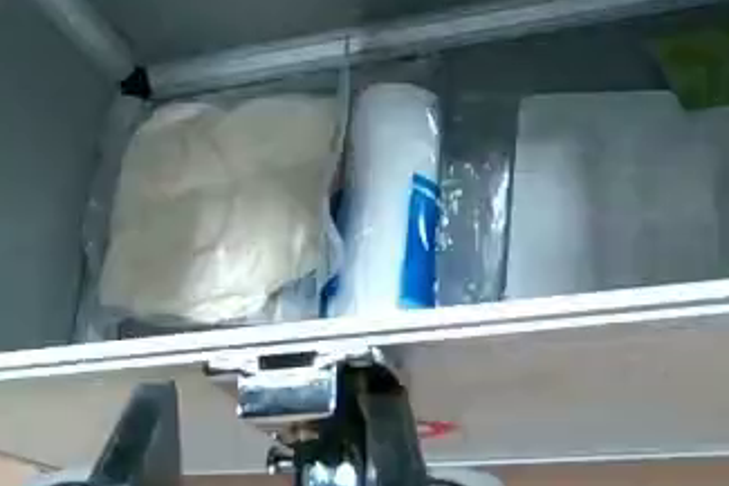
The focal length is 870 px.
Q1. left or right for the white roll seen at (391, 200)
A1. That's right.

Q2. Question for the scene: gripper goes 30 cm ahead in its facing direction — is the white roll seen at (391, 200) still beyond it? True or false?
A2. False

